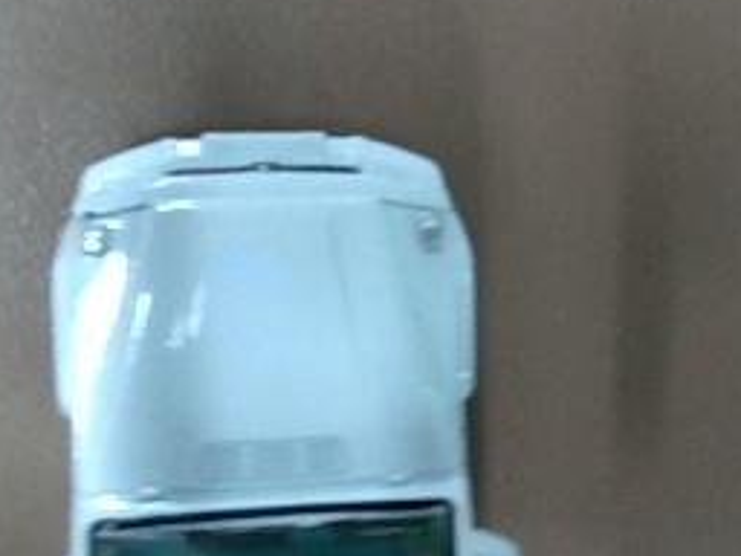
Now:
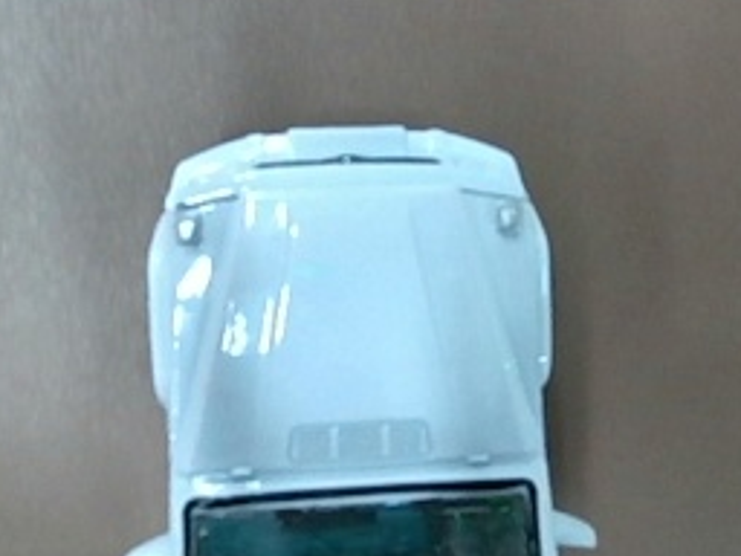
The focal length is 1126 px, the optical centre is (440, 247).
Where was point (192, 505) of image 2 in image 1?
moved
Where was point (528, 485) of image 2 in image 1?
moved
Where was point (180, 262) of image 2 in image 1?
moved
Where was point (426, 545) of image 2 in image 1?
moved
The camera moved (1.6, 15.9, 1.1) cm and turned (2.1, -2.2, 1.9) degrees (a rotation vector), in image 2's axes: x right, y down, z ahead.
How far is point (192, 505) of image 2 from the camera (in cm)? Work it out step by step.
Same point in image 1: it moved, so can't triangulate
Depth ~ 13.2 cm
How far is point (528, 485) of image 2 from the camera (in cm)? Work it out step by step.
Same point in image 1: it moved, so can't triangulate
Depth ~ 13.6 cm
